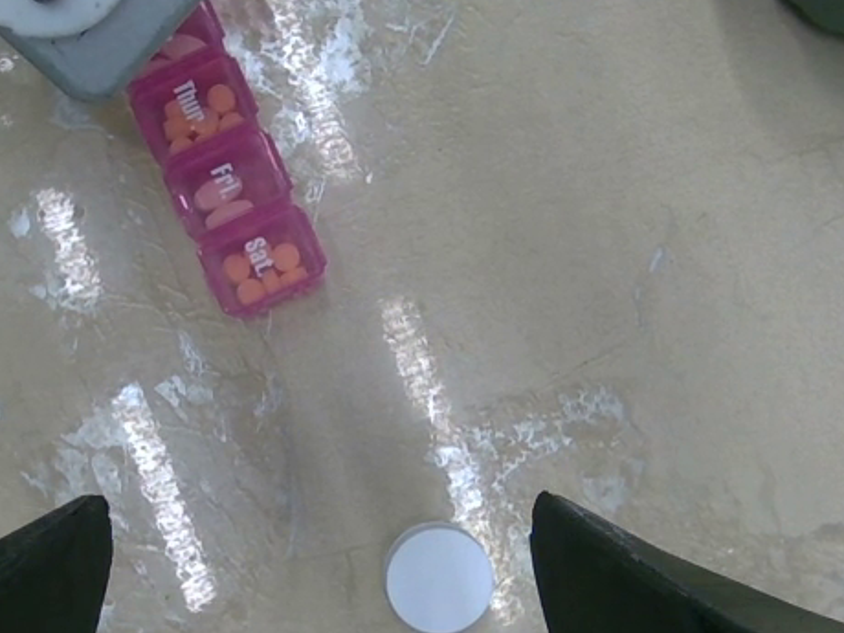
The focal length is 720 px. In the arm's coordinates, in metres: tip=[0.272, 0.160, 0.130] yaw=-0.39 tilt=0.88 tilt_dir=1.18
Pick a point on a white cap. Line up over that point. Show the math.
White cap: at (439, 578)
Going straight down, the gripper lands at: (322, 473)
Gap right in the image ≈ 0.041 m
Gap up in the image ≈ -0.037 m
Image right, in the arm's axes = (cos(yaw), sin(yaw)) = (cos(-0.39), sin(-0.39)) = (0.925, -0.380)
Image up, in the arm's axes = (-sin(yaw), cos(yaw)) = (0.380, 0.925)
Move = gap right · image right + gap up · image up = 0.041 · (0.925, -0.380) + (-0.037) · (0.380, 0.925) = (0.024, -0.050) m
Goal = tip + move = (0.272, 0.160) + (0.024, -0.050) = (0.296, 0.110) m
Length of the move = √(0.024² + (-0.050)²) = 0.055 m
Already lined up (within 0.02 m)? 0.055 ≥ 0.02, so no
